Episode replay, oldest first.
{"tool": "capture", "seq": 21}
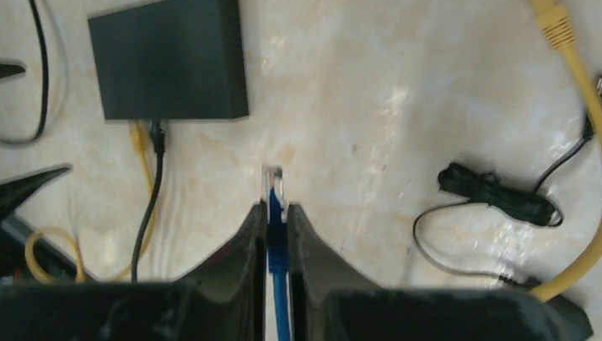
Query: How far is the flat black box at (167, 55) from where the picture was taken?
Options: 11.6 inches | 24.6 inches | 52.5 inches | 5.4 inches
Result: 11.6 inches
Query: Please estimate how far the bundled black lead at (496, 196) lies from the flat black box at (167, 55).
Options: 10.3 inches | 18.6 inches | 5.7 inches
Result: 10.3 inches
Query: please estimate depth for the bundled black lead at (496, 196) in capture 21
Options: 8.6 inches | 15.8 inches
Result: 8.6 inches
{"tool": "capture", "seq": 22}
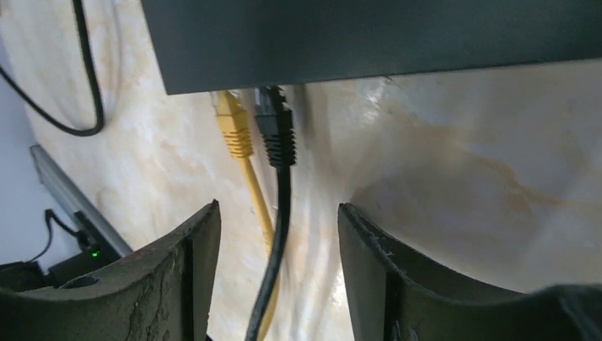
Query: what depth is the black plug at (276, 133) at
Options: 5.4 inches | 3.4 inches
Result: 5.4 inches
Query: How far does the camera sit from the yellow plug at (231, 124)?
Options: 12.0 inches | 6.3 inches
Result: 6.3 inches
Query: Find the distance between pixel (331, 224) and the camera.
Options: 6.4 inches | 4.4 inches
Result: 6.4 inches
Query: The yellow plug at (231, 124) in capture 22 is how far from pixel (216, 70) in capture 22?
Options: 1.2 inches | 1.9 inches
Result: 1.2 inches
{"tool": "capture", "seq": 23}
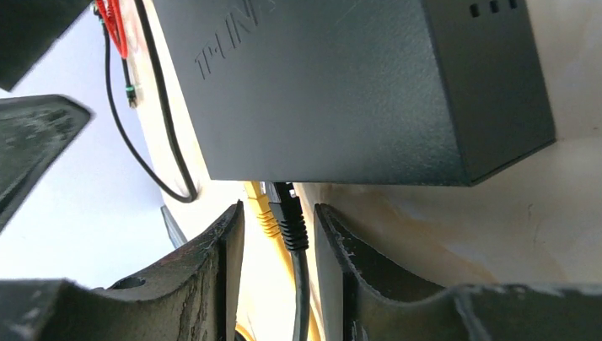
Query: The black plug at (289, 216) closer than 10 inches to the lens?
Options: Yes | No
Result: Yes
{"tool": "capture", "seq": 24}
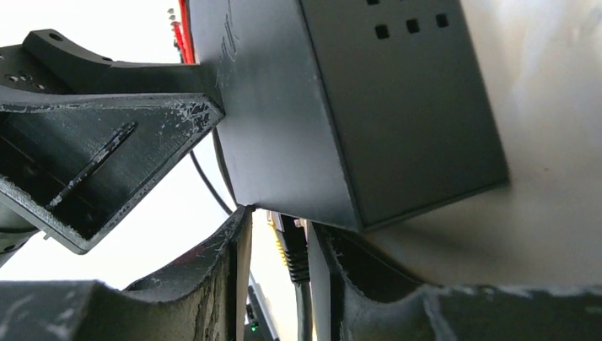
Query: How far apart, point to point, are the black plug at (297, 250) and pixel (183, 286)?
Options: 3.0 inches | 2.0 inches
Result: 3.0 inches
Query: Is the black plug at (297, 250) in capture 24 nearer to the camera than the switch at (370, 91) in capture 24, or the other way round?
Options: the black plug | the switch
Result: the switch
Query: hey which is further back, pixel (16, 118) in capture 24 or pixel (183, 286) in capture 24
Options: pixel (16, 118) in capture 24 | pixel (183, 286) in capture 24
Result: pixel (16, 118) in capture 24
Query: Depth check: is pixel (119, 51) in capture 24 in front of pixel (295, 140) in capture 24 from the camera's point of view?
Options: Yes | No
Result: No
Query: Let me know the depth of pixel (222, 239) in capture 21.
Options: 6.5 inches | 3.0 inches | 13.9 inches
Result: 13.9 inches
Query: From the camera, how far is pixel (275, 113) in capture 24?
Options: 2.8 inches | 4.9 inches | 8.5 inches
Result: 2.8 inches
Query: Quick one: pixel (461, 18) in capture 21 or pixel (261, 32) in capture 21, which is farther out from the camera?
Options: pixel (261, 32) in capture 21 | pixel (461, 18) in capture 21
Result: pixel (261, 32) in capture 21
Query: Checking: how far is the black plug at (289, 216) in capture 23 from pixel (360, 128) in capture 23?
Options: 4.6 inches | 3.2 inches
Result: 3.2 inches
